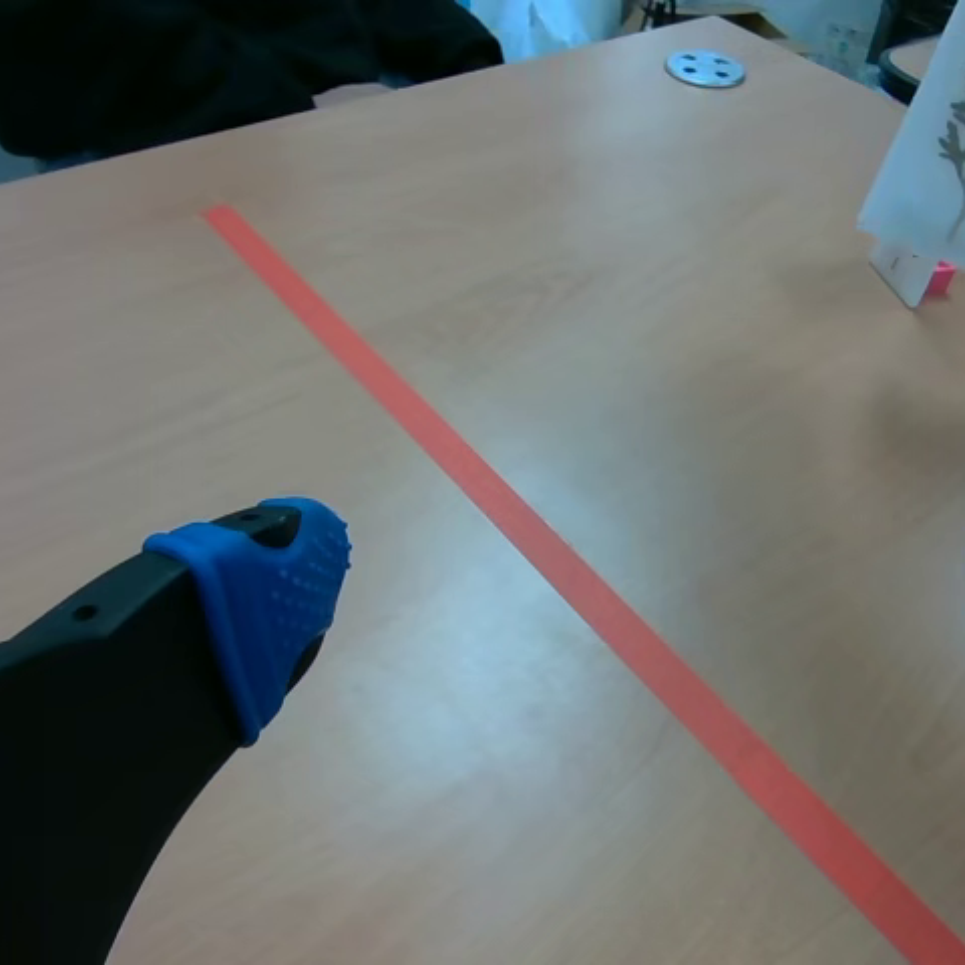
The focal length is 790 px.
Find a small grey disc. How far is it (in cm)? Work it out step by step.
Position in the image: (706, 69)
Endpoints: (665, 64), (743, 72)
Size in the image = √((743 - 665)² + (72 - 64)²) = 78 px
Real size ≈ 6.8 cm
Distance = focal length · real size / size in the image = 790 · 6.8 / 78 = 68.9 cm
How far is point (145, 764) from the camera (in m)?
0.076
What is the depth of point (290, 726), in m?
0.289
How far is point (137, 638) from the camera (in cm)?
7.5
